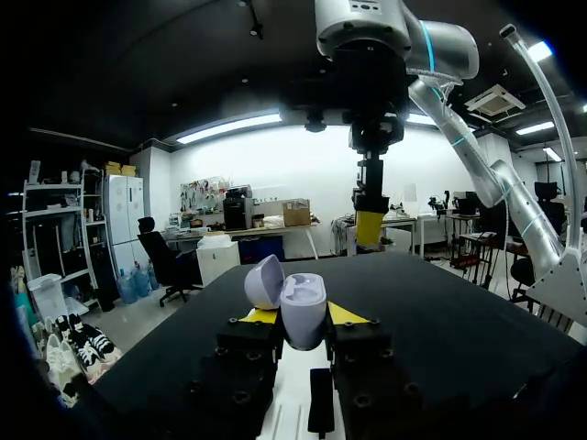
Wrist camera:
The case at (303, 311) is at a depth of 10.4 centimeters.
Straight-line distance, the case at (303, 311) to the spot at pixel (249, 177): 332.6 centimeters.
Of the spot at pixel (352, 380) and the spot at pixel (409, 311), the one farther from the camera is the spot at pixel (409, 311).
In terms of distance to the camera, between the spot at pixel (426, 263) and the spot at pixel (387, 244) the larger belongs to the spot at pixel (387, 244).
Of the spot at pixel (249, 177) and the spot at pixel (406, 357), the one in front from the camera's view is the spot at pixel (406, 357).
The camera sees the spot at pixel (295, 255) at a depth of 323.0 centimeters.
The segment joining the spot at pixel (352, 380) and the spot at pixel (409, 311) has a length of 30.3 centimeters.
